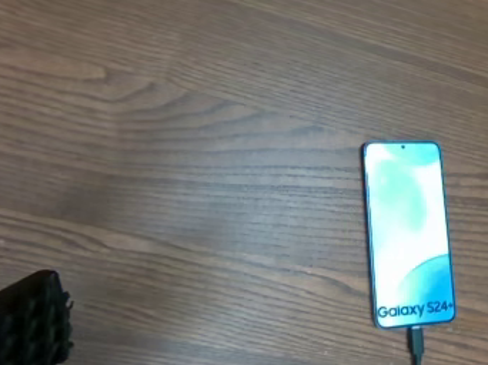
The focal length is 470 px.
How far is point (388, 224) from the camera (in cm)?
40.1
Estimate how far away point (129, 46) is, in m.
0.381
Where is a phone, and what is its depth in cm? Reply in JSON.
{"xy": [401, 163], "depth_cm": 41.3}
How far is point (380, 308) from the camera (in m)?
0.386
